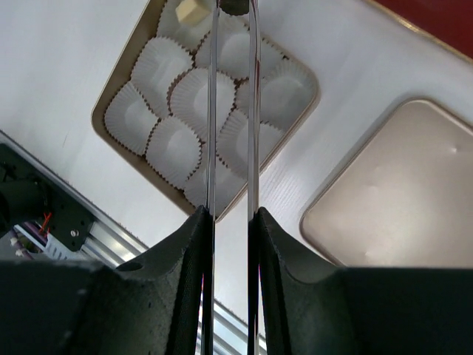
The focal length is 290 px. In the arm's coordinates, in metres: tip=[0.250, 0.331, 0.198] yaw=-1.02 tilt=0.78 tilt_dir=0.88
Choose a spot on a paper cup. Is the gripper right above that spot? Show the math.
Paper cup: at (130, 121)
Where the gripper would land: (284, 171)
Offset right in the image ≈ -0.188 m
Offset up in the image ≈ 0.053 m
Image right, in the arm's axes = (cos(yaw), sin(yaw)) = (cos(-1.02), sin(-1.02)) = (0.523, -0.852)
Image up, in the arm's axes = (-sin(yaw), cos(yaw)) = (0.852, 0.523)
Move = offset right × image right + offset up × image up = -0.188 × (0.523, -0.852) + 0.053 × (0.852, 0.523) = (-0.053, 0.188) m
Target = tip + move = (0.250, 0.331) + (-0.053, 0.188) = (0.197, 0.519) m
Length of the move = √((-0.053)² + 0.188²) = 0.195 m
Lined up (within 0.02 m)? 0.195 ≥ 0.02, so no
